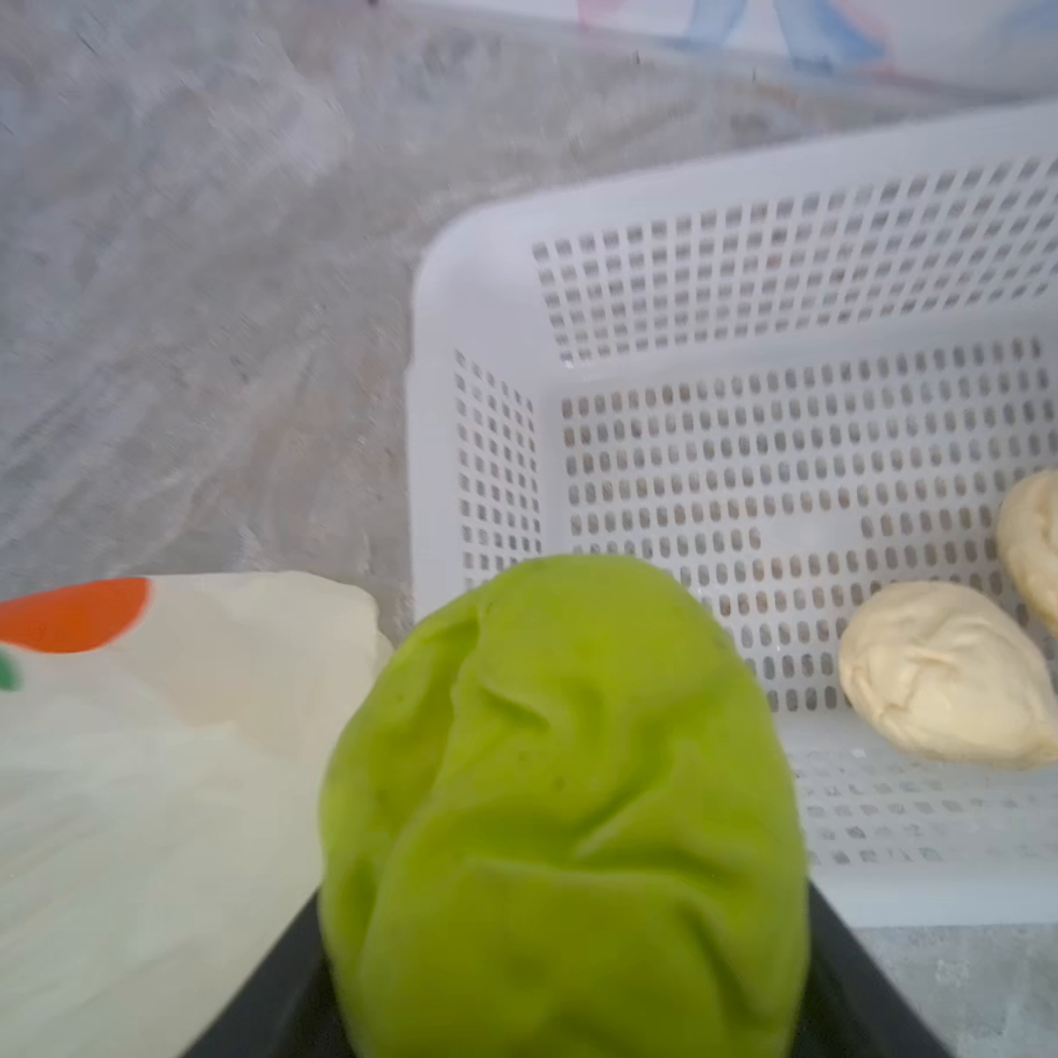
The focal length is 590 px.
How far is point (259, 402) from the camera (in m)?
0.373
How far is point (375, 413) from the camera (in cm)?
36.4
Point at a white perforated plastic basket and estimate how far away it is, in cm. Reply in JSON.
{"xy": [749, 368], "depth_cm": 33.3}
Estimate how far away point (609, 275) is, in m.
0.282
